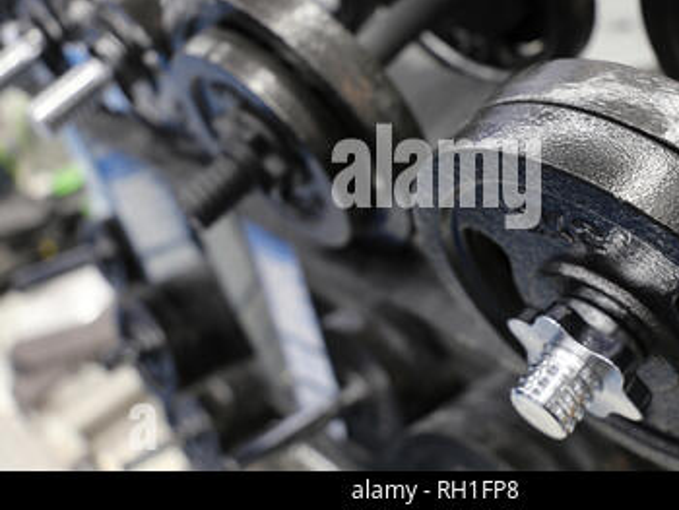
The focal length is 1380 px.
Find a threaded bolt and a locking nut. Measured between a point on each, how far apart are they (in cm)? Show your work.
Threaded bolt: pixel (557, 392), depth ~ 60.4 cm
Locking nut: pixel (567, 381), depth ~ 60.7 cm
Gap across the image ~ 0.6 cm
Depth gap = 60.7 - 60.4 = 0.3 cm
Distance = sqrt(gap across the image**2 + depth gap**2) = sqrt(0.6**2 + 0.3**2) = 0.7 cm
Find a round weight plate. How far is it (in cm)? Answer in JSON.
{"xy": [301, 59], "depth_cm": 70.7}
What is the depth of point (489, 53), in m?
0.91
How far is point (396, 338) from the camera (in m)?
0.86
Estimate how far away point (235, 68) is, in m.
0.72
